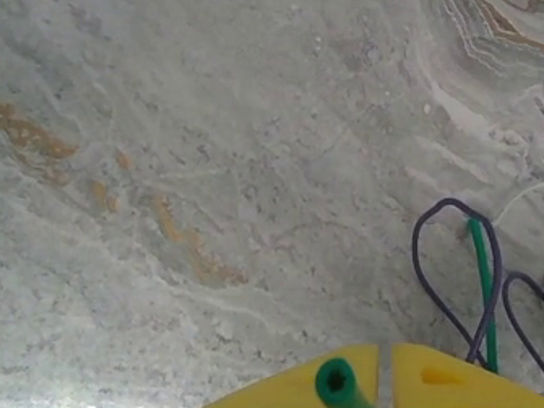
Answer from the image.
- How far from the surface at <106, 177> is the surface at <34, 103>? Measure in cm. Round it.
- 2 cm
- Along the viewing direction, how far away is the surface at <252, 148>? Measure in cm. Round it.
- 17 cm
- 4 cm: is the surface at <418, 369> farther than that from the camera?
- yep
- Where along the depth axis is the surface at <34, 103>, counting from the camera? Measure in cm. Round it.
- 15 cm
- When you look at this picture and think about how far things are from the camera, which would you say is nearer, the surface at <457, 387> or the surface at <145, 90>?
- the surface at <457, 387>
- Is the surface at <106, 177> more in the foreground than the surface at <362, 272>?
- yep
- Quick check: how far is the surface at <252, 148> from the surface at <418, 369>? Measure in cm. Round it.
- 10 cm
